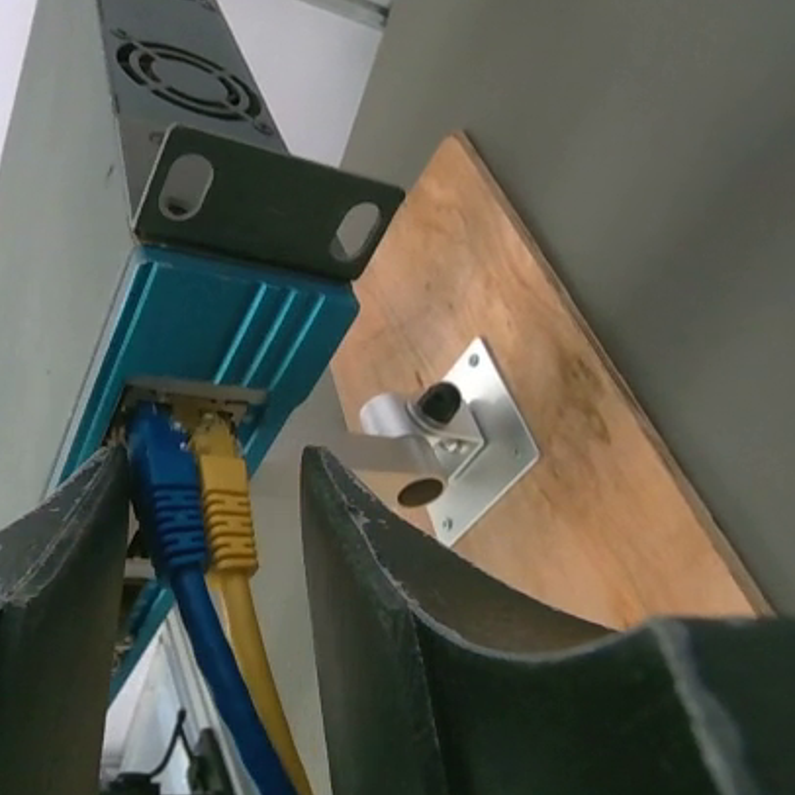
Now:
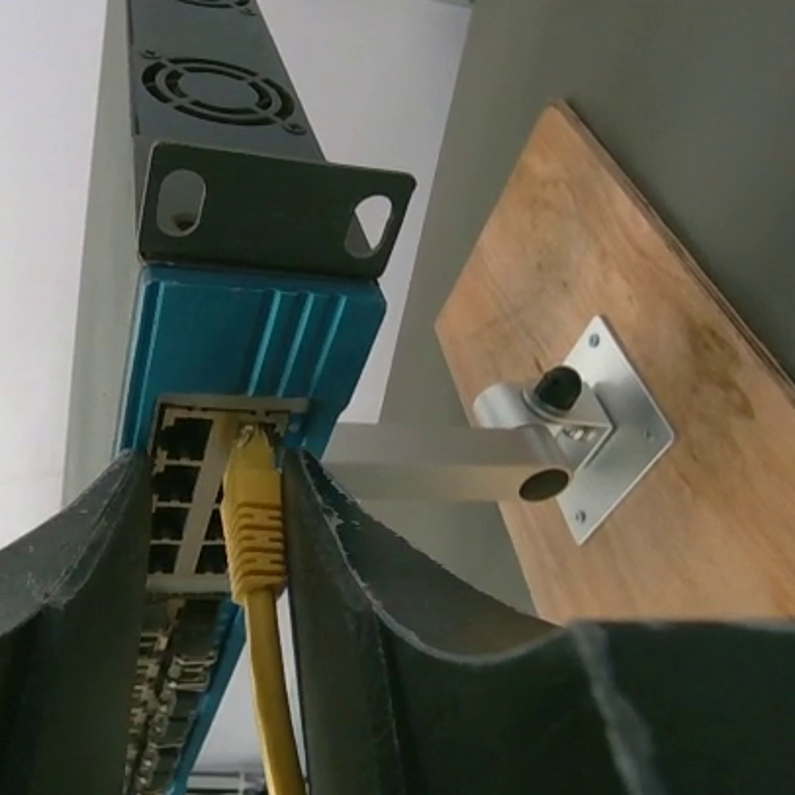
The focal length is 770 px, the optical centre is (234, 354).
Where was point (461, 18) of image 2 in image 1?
[371, 40]
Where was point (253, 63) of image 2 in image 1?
[219, 58]
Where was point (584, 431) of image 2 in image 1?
[458, 444]
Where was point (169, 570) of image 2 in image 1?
hidden
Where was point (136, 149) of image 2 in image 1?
[121, 127]
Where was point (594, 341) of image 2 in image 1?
[473, 361]
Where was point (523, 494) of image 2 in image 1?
[401, 500]
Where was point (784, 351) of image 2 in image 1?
[639, 385]
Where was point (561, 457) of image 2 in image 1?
[437, 467]
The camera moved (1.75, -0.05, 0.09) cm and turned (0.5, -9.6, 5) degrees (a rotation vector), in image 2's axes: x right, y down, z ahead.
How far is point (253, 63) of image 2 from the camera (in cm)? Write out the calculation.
In image 1: (219, 58)
Lens distortion: small
Corrected for the turn = (219, 58) rotated by (-0.5, 9.6, -5) degrees = (323, 60)
Parallax in x = 323 - 253 = 70 px
Pixels from centre = 323 - 234 = 89 px
Depth = (focal length · move right - pixels from centre · move ahead) / parallax = (770 · 1.75 - 89 · 0.09) / 70 = (1347.5 - 8.01) / 70 = 1339.49 / 70 = 19.1 cm
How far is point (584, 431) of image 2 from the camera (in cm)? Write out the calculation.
In image 1: (458, 444)
Lens distortion: small
Corrected for the turn = (458, 444) rotated by (-0.5, 9.6, -5) degrees = (615, 430)
Parallax in x = 615 - 584 = 31 px
Pixels from centre = 615 - 234 = 381 px
Depth = (focal length · move right - pixels from centre · move ahead) / parallax = (770 · 1.75 - 381 · 0.09) / 31 = (1347.5 - 34.29) / 31 = 1313.21 / 31 = 42.4 cm
